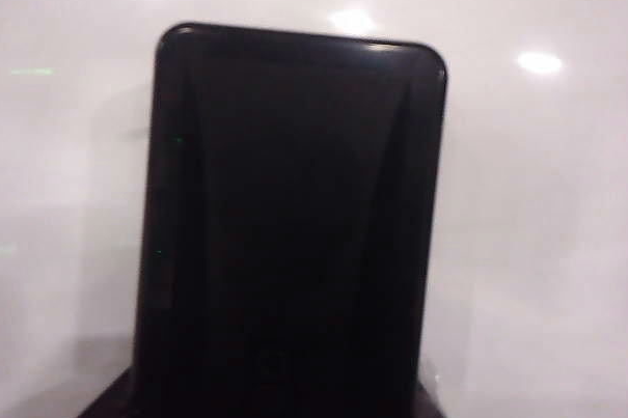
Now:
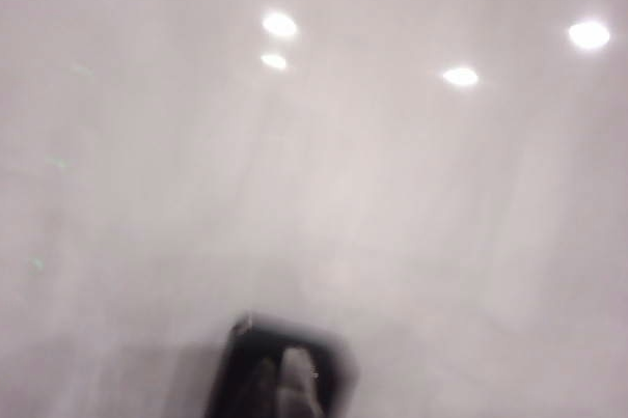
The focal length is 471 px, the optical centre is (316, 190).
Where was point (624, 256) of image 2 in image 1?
out of view
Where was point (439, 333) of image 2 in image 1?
out of view
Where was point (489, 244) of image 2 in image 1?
out of view
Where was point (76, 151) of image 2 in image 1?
out of view
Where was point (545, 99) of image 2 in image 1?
out of view
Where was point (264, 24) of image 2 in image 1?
out of view
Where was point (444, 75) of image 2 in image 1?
out of view
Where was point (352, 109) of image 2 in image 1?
out of view
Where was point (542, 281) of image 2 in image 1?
out of view
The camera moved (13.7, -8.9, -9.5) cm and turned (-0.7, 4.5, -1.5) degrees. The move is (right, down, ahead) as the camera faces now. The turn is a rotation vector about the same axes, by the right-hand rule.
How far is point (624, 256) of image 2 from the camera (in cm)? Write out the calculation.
Match in image 1: out of view, so can't triangulate
Estimated depth: about 22.9 cm
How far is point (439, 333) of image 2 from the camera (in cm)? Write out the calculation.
Match in image 1: out of view, so can't triangulate
Estimated depth: about 22.5 cm
